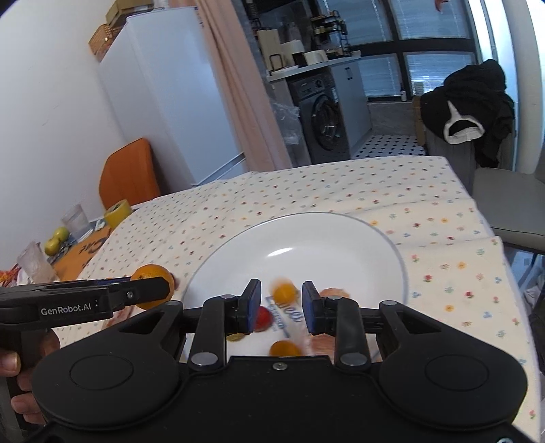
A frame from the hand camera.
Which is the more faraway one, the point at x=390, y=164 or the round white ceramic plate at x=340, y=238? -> the point at x=390, y=164
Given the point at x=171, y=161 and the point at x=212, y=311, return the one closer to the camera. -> the point at x=212, y=311
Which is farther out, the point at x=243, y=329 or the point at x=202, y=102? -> the point at x=202, y=102
